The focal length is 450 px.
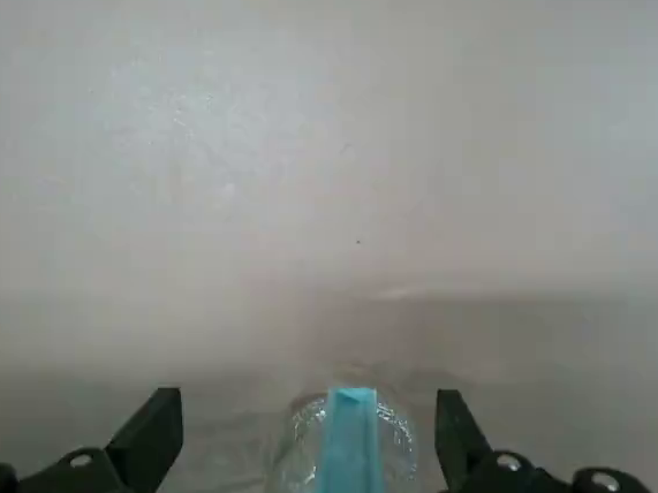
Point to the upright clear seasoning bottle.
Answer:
[347,463]

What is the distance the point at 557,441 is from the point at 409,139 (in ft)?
0.61

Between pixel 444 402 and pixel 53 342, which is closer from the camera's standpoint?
pixel 444 402

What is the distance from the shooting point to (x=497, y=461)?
0.10m

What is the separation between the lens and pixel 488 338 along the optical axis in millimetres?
243

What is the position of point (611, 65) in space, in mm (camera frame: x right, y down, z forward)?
(146, -94, 229)

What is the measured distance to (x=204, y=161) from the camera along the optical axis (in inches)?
9.77

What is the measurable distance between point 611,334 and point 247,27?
0.846ft

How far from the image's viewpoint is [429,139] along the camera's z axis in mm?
239

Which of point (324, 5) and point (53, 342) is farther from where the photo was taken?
point (53, 342)

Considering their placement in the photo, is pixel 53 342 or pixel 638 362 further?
pixel 53 342

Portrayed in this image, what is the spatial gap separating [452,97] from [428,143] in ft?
0.09

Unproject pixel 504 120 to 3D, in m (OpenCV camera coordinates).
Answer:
(0.092, -0.067, 0.235)

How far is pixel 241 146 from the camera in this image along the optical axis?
0.807 feet

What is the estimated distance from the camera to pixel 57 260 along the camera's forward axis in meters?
0.26

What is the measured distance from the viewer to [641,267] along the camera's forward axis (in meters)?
0.23

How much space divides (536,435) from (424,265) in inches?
4.54

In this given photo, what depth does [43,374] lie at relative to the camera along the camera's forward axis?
263mm
